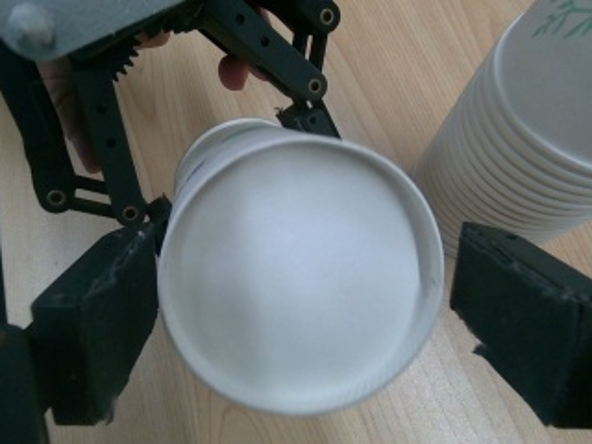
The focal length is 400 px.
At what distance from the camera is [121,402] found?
0.19m

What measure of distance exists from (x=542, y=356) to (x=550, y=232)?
115mm

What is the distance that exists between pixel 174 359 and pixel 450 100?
0.719 feet

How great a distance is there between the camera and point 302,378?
9.4 cm

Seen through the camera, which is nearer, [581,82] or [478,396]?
[581,82]

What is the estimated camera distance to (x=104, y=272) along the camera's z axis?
0.07m

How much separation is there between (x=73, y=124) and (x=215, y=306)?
77 mm

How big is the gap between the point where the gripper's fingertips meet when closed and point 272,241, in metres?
0.03

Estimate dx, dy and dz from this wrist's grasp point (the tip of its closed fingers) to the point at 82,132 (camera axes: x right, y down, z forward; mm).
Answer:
(-68, -37, 8)

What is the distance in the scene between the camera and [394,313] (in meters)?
0.10

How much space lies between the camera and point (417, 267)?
9.6 centimetres

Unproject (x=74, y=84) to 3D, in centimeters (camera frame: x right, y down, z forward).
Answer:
(-6.5, -4.0, 11.2)

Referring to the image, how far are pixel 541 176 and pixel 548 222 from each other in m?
0.03

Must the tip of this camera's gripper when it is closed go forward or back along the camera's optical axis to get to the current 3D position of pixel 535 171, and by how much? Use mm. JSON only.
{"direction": "forward", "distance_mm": 22}

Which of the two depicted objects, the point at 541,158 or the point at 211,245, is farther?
the point at 541,158

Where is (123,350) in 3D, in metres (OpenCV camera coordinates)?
(-0.032, 0.024, 0.072)

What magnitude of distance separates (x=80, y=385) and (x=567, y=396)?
3.10 inches

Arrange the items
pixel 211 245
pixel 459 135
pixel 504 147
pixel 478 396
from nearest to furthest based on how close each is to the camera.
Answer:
pixel 211 245, pixel 504 147, pixel 459 135, pixel 478 396

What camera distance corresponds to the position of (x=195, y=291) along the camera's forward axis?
88 mm

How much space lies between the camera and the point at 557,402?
0.07 metres

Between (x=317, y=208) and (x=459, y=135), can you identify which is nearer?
(x=317, y=208)

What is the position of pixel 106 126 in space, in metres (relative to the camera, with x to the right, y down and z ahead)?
(-0.055, -0.028, 0.113)

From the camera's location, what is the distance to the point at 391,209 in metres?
0.09

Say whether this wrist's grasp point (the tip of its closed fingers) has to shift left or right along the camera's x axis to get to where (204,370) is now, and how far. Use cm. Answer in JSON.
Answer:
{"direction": "left", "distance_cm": 2.2}

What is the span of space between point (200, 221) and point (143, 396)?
0.15 metres

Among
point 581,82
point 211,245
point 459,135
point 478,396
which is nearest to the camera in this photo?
point 211,245

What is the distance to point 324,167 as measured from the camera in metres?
0.09
